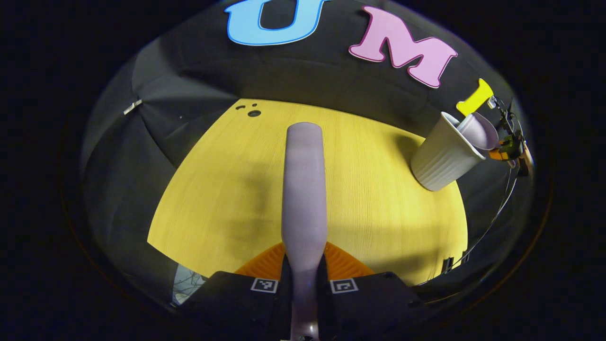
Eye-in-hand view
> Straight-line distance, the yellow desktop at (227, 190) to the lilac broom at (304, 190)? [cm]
30.1cm
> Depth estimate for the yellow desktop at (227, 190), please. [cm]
34.3cm
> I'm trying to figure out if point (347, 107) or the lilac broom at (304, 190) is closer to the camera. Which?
The lilac broom at (304, 190)
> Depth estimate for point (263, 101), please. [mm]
597mm
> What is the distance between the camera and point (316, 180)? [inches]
4.6in
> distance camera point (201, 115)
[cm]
56.5cm
